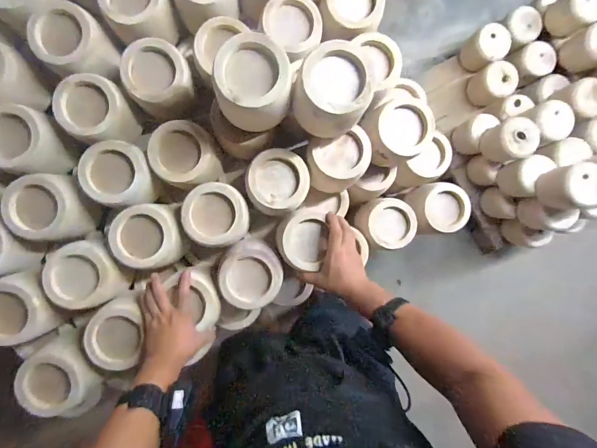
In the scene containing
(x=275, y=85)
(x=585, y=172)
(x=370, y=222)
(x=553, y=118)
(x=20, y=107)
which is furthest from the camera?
(x=553, y=118)

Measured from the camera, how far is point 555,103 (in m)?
1.02

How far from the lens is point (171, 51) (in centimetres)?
60.6

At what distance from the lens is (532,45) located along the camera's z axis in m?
1.12

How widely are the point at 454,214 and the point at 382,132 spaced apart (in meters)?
0.31

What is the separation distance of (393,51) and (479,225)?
93.2 centimetres

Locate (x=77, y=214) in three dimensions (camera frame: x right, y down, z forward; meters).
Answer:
(-0.451, -0.019, 0.650)

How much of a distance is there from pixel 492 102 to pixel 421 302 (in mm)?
1017

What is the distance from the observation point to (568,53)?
3.693 ft

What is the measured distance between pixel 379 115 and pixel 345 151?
0.10m

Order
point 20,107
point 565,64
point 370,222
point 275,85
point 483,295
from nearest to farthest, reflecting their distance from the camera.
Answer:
point 275,85
point 20,107
point 370,222
point 565,64
point 483,295

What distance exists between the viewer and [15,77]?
611mm

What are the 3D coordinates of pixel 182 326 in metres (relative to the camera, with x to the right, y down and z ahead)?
(-0.216, 0.191, 0.603)

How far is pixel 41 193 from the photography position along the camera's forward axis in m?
0.62

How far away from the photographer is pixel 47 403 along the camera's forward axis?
0.61m

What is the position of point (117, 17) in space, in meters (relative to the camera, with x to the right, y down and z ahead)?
(-0.353, -0.402, 0.615)

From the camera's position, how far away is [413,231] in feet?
2.62

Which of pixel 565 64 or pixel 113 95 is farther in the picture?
pixel 565 64

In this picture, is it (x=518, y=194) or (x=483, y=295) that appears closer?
(x=518, y=194)

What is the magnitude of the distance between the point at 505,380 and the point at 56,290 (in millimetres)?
725

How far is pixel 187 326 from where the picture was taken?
0.61 meters

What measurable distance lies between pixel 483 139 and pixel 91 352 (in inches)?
50.05

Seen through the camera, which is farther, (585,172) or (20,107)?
(585,172)
